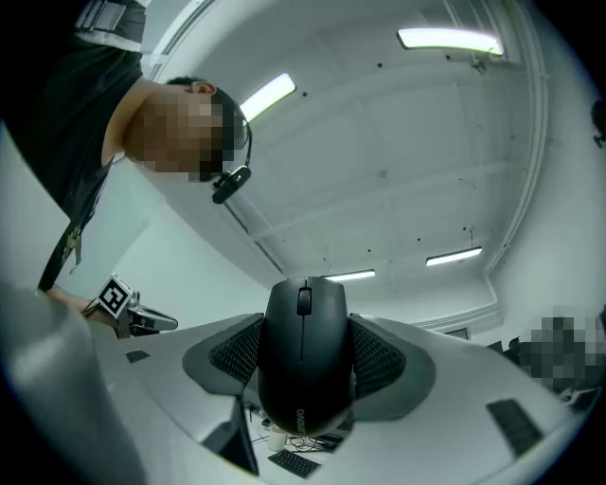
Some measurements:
**Question:** Which is more close to camera, the surface at [416, 248] or the surface at [382, 314]?
Options: the surface at [382, 314] | the surface at [416, 248]
**Answer:** the surface at [416, 248]

**Question:** Which is more close to camera, the surface at [267, 259] or the surface at [275, 208]?
Options: the surface at [275, 208] | the surface at [267, 259]
**Answer:** the surface at [275, 208]

**Question:** Which is more close to camera, the surface at [374, 140] or the surface at [299, 193]?
Options: the surface at [374, 140] | the surface at [299, 193]
**Answer:** the surface at [374, 140]

**Question:** Tell me the distance between the surface at [416, 248] and the surface at [275, 208].
Options: 153 cm | 220 cm | 318 cm
**Answer:** 318 cm

**Question:** What's the distance from my viewpoint to the surface at [333, 255]?
Options: 1107 cm | 614 cm | 340 cm | 188 cm
**Answer:** 340 cm

